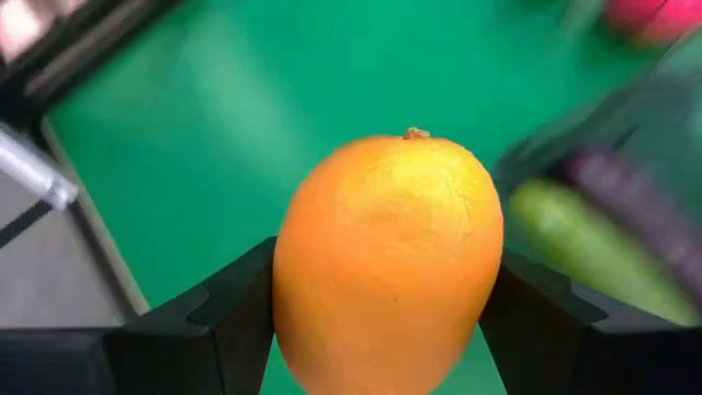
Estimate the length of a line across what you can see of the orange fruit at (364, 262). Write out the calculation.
Physical size ≈ 5.4 cm
Opposite edges: (273, 262), (500, 262)
Apparent size = 500 - 273 = 227 px
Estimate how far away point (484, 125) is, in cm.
30.3
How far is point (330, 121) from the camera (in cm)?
33.1
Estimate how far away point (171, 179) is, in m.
0.352
